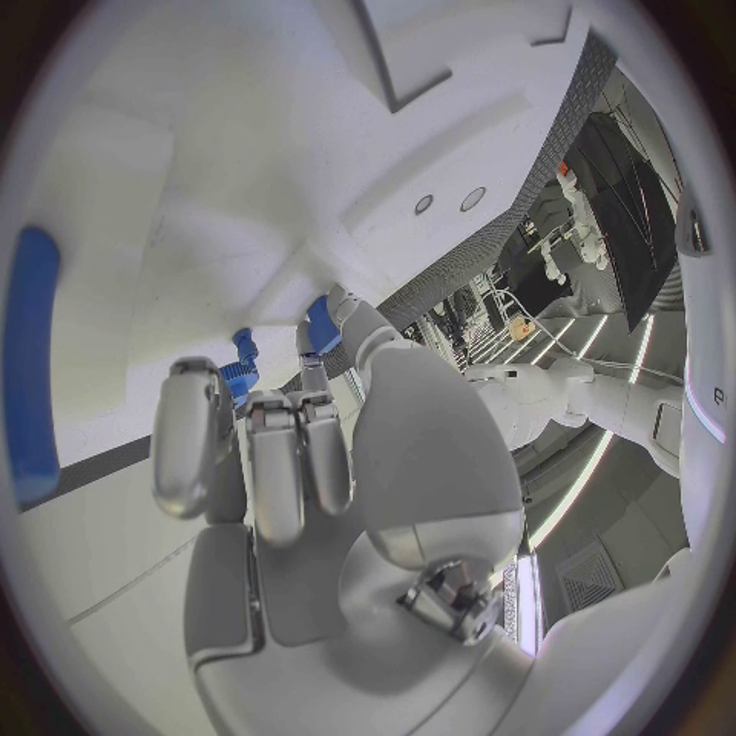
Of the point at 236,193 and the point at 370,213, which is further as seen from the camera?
the point at 370,213

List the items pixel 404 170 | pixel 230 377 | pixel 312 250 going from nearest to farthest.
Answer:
pixel 404 170
pixel 312 250
pixel 230 377

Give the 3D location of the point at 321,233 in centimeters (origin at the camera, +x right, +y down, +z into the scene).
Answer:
(-1.9, -5.2, 9.1)

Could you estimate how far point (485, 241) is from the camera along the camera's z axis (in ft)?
0.879

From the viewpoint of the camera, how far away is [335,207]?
8.1 centimetres

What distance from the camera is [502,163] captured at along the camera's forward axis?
0.092 meters

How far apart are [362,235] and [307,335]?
6.9 centimetres

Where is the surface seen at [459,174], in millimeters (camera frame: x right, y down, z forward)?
(54, -86, 87)

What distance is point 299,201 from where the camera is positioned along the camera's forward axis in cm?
6.8

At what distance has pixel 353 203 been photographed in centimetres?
8.4

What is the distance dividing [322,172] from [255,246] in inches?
1.43

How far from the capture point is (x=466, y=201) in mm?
117

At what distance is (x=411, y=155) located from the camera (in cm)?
7.2

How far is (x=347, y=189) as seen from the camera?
75 millimetres

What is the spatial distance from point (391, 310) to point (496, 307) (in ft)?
13.413

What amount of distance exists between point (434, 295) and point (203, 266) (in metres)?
0.427

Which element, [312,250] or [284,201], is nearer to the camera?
[284,201]

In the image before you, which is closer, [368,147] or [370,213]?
[368,147]

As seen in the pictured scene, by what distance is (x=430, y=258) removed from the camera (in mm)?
196

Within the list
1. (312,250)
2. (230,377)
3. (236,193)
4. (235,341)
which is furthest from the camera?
(230,377)

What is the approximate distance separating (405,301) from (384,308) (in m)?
0.058

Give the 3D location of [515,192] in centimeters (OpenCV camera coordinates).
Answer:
(15.8, -14.5, 14.6)

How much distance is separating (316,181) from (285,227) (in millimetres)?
21
